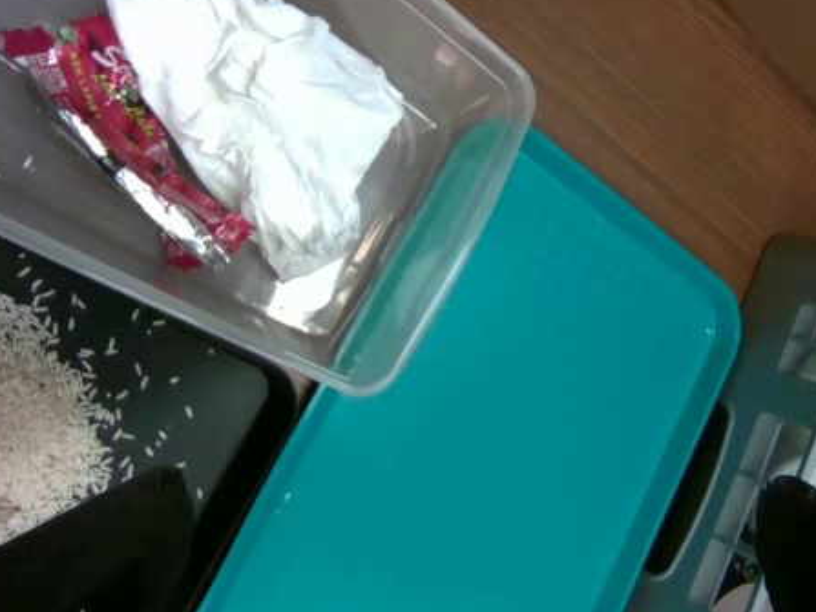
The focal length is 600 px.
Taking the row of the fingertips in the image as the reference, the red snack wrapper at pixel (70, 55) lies above it.
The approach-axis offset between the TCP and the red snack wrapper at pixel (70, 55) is 219 mm.
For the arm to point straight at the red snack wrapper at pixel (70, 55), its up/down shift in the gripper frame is 49 mm up.
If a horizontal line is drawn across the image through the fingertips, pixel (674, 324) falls above it.
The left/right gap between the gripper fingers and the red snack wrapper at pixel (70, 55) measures 188 mm left.
